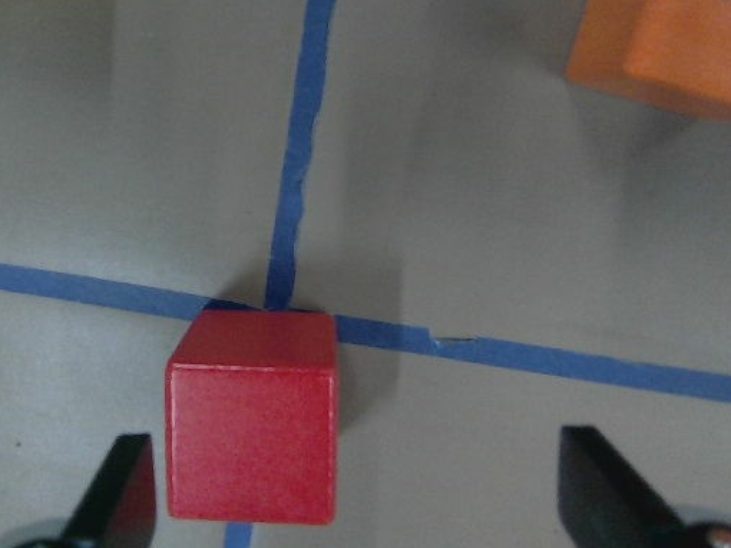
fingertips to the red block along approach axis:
1.1 inches
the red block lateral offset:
Left: 1.1 inches
